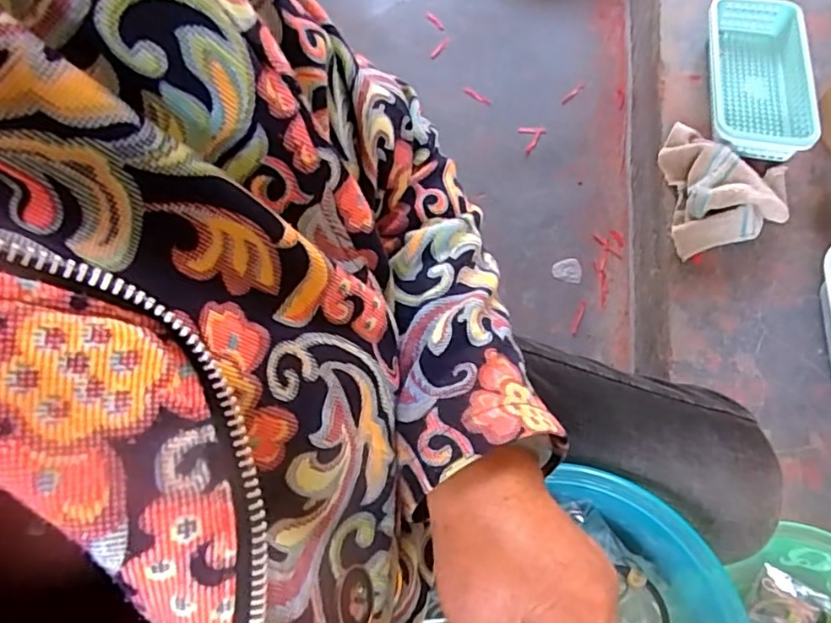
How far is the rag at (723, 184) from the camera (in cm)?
75.0
